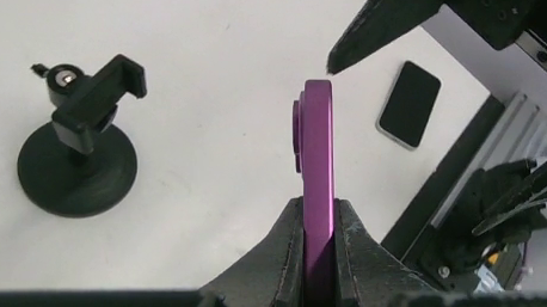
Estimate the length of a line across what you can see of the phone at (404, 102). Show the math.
Real span: about 6.9 cm
Opposite edges: (389, 96), (430, 113)
Span in pixels = sqrt((430 - 389)^2 + (113 - 96)^2) = 44 px
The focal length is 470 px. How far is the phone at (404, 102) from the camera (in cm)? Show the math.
Distance = focal length * real span / span in pixels = 470 * 6.9 / 44 = 73.7 cm
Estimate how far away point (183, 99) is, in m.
0.569
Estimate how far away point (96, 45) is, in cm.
55.4
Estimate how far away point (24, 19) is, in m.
0.532
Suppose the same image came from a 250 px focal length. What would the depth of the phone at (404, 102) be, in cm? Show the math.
Distance = focal length * real span / span in pixels = 250 * 6.9 / 44 = 39.2 cm
